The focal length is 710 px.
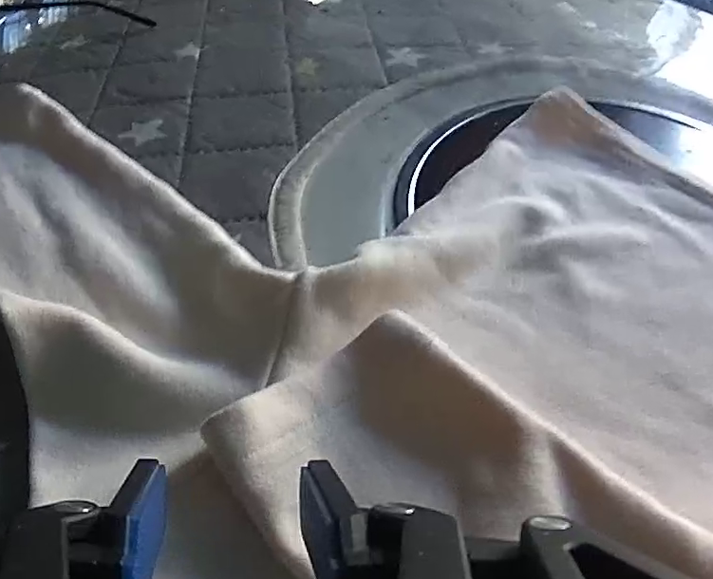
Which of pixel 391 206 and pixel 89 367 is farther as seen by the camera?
pixel 391 206

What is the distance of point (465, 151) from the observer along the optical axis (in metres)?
0.33

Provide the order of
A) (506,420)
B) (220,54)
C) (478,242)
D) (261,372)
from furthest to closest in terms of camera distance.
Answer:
(220,54), (478,242), (261,372), (506,420)

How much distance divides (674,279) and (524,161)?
9.1 cm

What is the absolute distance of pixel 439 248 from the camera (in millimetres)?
258

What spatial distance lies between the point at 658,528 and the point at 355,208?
18.0 cm

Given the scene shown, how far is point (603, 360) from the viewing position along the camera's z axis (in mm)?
236

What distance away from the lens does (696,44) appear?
1.537 feet

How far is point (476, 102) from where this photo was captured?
36.8 cm

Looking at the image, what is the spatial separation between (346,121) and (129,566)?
28.7cm

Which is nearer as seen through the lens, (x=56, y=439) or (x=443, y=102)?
(x=56, y=439)

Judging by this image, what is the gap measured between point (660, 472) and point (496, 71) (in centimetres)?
26.8

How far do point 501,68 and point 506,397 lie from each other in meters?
0.27

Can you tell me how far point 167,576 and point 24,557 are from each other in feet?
0.33

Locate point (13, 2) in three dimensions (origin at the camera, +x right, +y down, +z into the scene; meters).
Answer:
(-0.253, -0.224, 0.460)

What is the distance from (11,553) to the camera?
73 mm

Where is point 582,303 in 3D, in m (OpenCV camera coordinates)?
(0.085, 0.005, 0.256)

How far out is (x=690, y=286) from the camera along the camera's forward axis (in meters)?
0.27

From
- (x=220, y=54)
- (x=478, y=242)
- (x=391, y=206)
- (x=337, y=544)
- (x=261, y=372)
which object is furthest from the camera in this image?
(x=220, y=54)

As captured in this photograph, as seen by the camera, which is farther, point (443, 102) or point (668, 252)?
point (443, 102)

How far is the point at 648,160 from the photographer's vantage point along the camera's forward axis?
329mm

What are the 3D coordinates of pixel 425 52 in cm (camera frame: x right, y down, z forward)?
(4.6, -14.3, 41.4)

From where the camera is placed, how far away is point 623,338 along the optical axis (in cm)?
24.4
